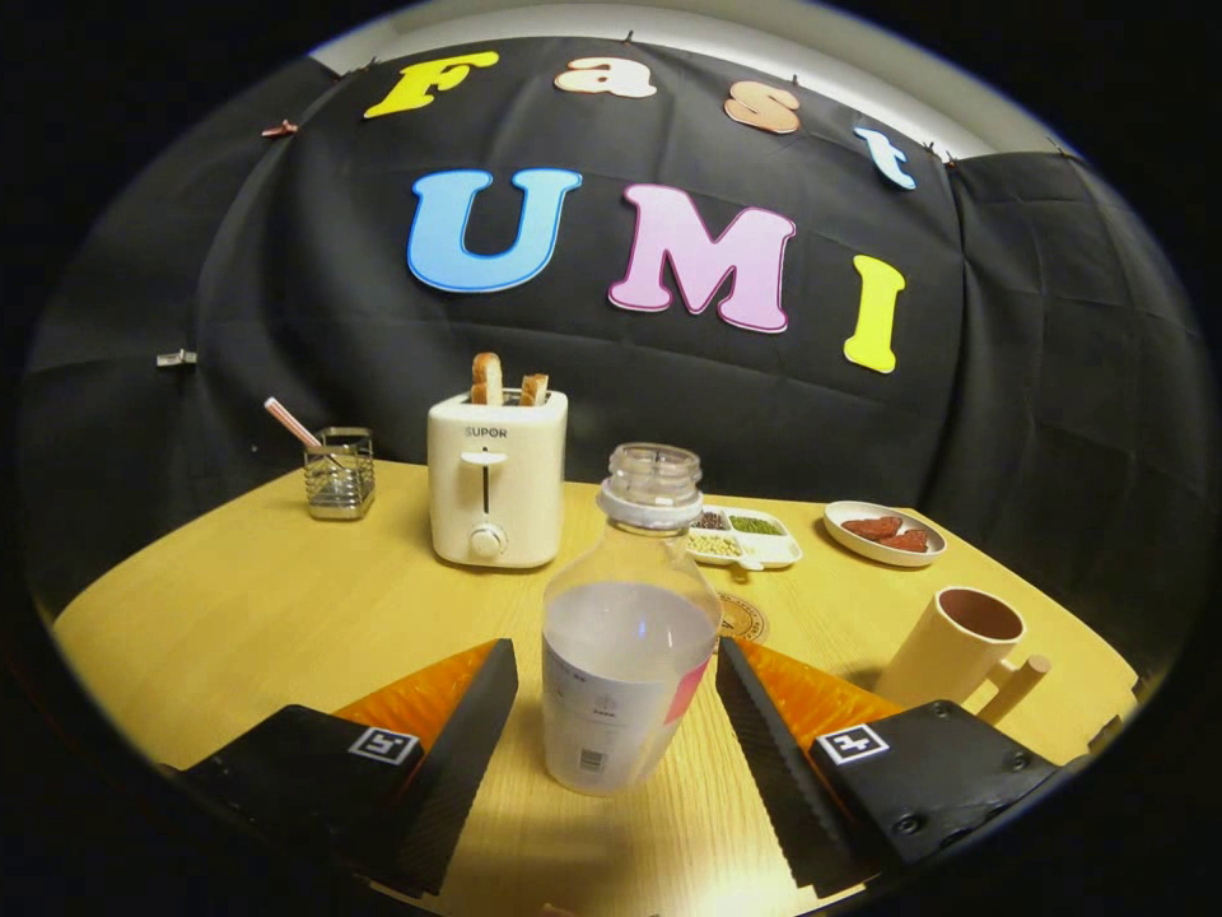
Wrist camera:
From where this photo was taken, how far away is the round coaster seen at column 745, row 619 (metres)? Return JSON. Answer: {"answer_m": 0.336}
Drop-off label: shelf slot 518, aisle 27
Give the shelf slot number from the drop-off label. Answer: 518
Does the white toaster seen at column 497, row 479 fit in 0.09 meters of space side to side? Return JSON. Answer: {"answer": false}
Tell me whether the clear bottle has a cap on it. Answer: No, it's uncapped.
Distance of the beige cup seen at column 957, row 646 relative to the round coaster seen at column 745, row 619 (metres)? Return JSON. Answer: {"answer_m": 0.196}
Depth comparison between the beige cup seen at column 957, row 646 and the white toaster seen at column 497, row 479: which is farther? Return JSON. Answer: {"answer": "white toaster"}
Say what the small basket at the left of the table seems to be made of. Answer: It seems to be made of shiny metal.
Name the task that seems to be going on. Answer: Picking up or placing a bottle.
